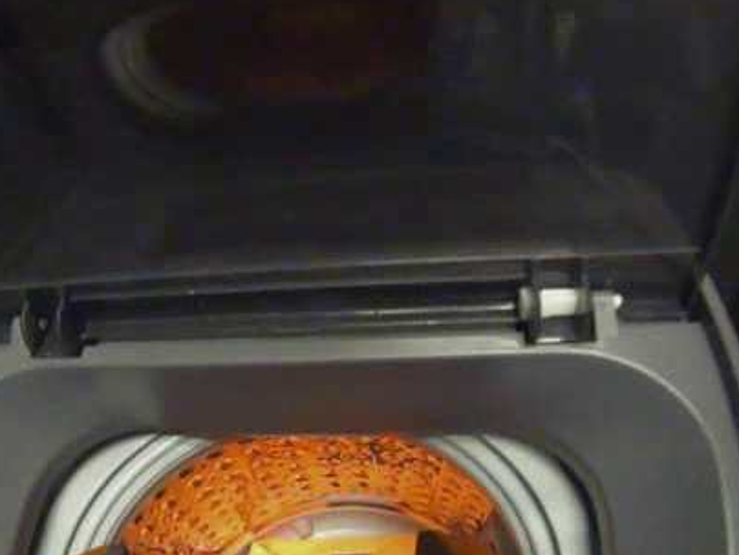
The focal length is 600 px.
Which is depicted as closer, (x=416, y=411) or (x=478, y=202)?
(x=478, y=202)

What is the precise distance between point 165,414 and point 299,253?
11.4cm

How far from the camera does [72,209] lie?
209mm

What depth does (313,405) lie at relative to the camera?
0.827 ft

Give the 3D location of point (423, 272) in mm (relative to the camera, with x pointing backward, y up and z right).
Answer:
(-229, 3, 21)

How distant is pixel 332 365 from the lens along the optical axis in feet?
0.766

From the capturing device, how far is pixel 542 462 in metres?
0.250

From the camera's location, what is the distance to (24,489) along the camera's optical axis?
244mm

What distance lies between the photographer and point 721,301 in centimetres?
22.6

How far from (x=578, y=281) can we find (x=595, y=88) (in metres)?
0.087

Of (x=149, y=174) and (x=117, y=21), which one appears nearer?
(x=117, y=21)

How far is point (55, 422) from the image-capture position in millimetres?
256

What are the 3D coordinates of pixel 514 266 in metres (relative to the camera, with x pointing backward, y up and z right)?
(-0.225, 0.005, 0.056)

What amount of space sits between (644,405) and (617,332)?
0.114 feet

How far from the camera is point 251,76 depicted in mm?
172

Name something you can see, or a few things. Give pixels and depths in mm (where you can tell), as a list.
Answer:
- perforated drum (196, 537)
- washing machine (692, 444): 195 mm

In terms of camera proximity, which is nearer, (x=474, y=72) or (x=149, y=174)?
(x=474, y=72)

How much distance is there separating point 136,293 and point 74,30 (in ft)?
0.422
